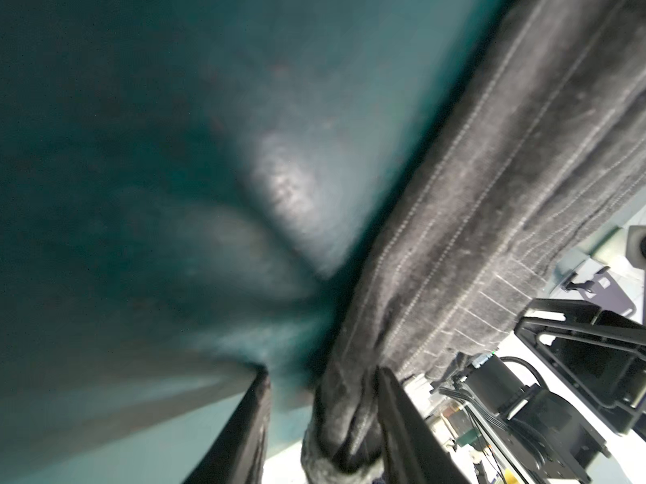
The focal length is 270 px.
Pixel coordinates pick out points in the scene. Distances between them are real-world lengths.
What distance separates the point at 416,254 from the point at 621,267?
569 mm

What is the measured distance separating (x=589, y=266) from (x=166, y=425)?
63.0 cm

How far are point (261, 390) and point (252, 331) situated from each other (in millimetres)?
25

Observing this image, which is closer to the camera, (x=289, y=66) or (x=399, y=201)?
(x=289, y=66)

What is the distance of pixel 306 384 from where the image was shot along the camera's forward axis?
4.79 inches

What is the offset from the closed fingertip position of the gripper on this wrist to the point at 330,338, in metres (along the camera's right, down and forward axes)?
(0.003, -0.015, 0.009)

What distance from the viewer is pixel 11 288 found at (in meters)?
0.037

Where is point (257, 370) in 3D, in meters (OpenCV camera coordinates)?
(-0.021, 0.039, 0.089)

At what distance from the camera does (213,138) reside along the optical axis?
0.039m

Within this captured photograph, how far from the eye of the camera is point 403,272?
82 mm

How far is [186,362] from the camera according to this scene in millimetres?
68

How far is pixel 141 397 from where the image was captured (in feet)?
0.221

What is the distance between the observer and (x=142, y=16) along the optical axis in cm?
2.8

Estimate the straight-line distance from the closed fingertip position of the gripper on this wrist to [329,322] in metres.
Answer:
0.023

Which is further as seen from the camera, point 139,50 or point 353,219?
point 353,219

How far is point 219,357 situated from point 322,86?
0.220ft

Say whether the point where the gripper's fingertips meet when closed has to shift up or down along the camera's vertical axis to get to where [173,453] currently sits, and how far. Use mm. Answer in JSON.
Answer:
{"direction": "down", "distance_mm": 20}

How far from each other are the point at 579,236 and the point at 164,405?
0.210m

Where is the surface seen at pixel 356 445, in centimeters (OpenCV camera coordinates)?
(1.2, 6.8, 9.8)

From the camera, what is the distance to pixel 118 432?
0.234 feet

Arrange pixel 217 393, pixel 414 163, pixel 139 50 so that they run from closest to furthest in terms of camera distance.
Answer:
pixel 139 50 → pixel 414 163 → pixel 217 393

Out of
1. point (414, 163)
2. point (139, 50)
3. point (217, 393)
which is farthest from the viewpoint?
point (217, 393)

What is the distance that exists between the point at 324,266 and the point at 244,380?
4.8cm

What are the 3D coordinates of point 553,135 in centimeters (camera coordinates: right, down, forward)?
(5.4, -2.4, 6.3)

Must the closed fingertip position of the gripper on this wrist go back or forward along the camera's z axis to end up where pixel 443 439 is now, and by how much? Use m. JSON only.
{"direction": "forward", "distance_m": 0.670}

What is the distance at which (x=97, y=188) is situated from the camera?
0.035 meters

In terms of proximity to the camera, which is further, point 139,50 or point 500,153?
point 500,153
